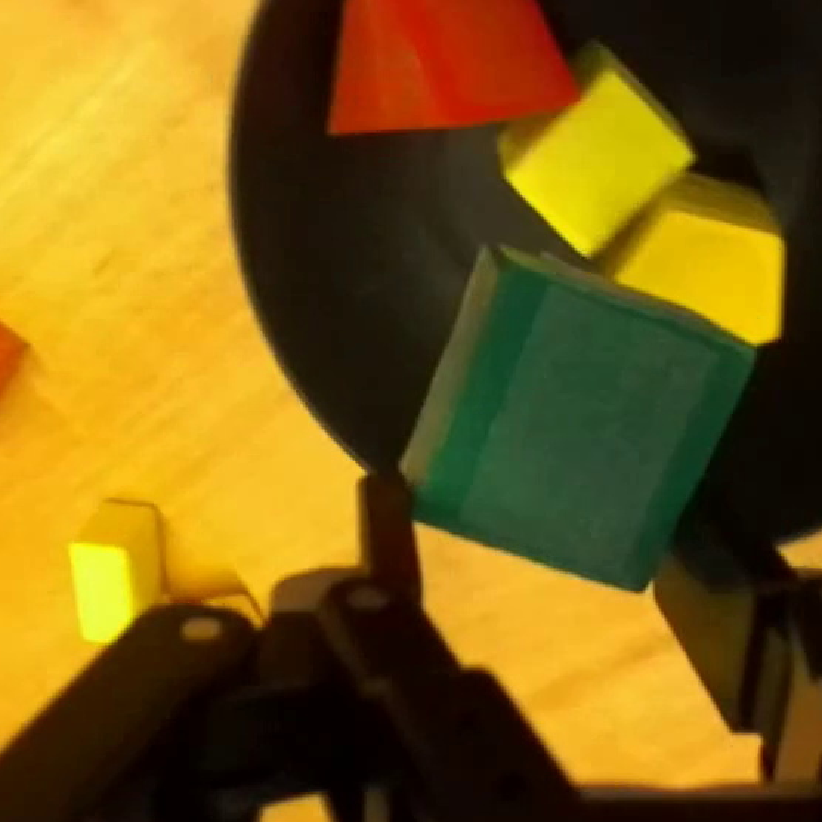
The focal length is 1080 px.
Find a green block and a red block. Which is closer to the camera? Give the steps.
Green block: pixel (584, 422), depth ≈ 15.0 cm
Red block: pixel (442, 45), depth ≈ 22.9 cm
Compare the depths: 15.0 < 22.9
Closer to the camera: green block
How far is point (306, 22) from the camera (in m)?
0.23
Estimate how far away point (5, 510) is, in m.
0.37
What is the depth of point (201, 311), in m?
0.32
